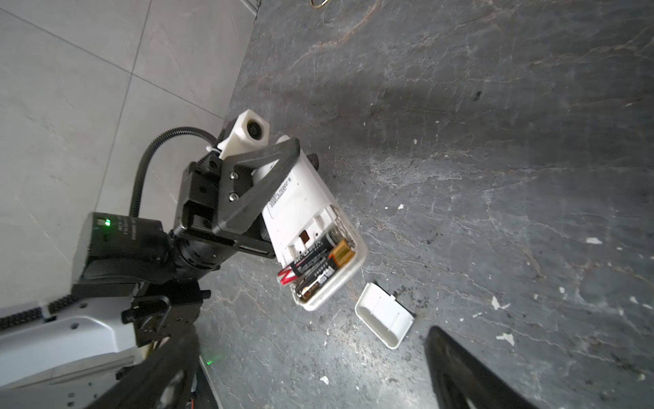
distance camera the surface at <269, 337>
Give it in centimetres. 35.3 cm.
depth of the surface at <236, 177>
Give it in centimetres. Around 19.2 cm.
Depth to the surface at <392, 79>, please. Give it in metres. Its depth is about 0.283 m.
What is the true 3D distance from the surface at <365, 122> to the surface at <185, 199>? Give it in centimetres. Straight line: 22.9 cm.
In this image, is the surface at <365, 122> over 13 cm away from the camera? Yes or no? Yes.
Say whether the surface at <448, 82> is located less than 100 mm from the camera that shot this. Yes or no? No.
